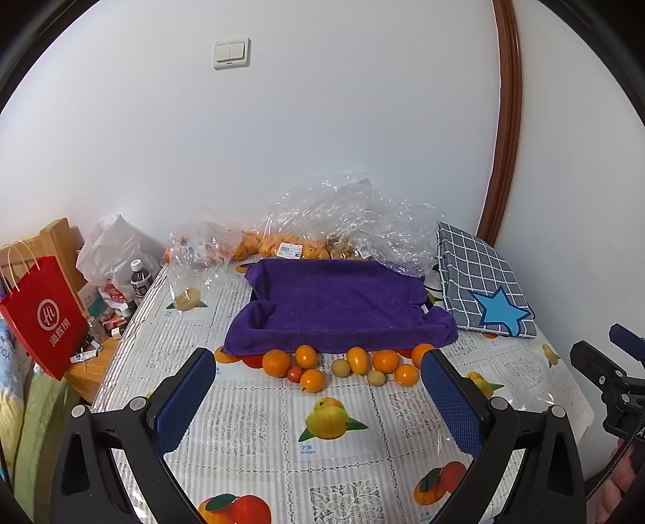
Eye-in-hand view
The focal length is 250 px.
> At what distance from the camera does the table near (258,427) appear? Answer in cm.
26.3 cm
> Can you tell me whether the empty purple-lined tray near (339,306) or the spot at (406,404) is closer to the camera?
The spot at (406,404)
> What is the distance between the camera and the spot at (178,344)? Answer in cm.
35.7 cm
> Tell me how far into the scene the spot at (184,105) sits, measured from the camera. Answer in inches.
17.5 in
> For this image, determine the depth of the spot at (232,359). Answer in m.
0.345 m
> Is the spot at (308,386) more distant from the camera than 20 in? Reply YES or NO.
NO
